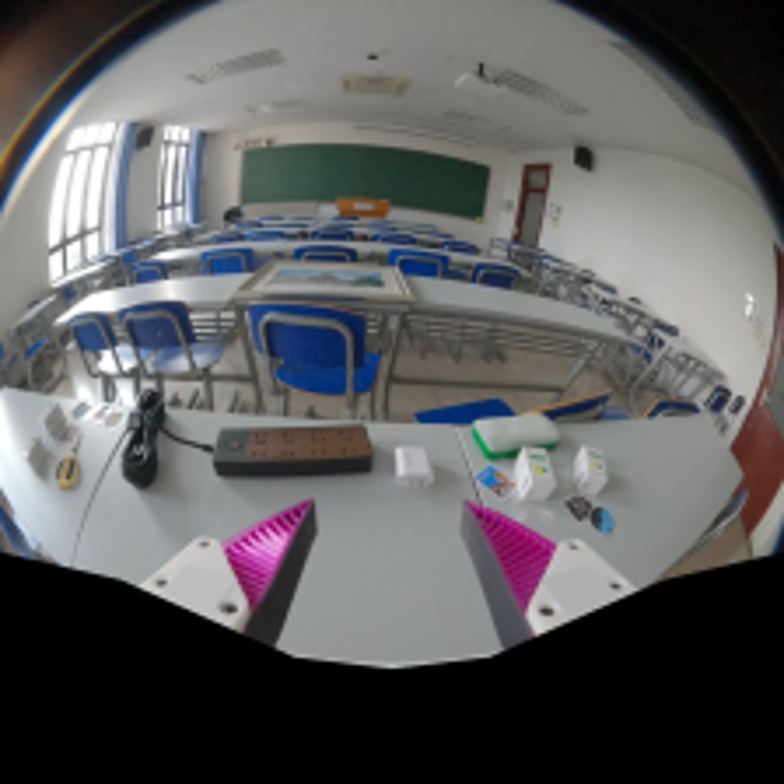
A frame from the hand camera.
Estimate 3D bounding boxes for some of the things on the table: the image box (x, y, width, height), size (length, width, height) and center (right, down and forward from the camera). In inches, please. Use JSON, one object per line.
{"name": "white small box", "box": [514, 448, 42, 52], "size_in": [2.7, 2.0, 1.8], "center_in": [8.4, 5.0, 16.3]}
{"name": "white power adapter", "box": [396, 444, 38, 42], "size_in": [2.1, 2.0, 1.0], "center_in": [1.2, 4.1, 16.7]}
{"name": "brown power strip", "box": [214, 424, 157, 52], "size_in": [8.6, 2.8, 1.3], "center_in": [-5.6, 3.4, 16.1]}

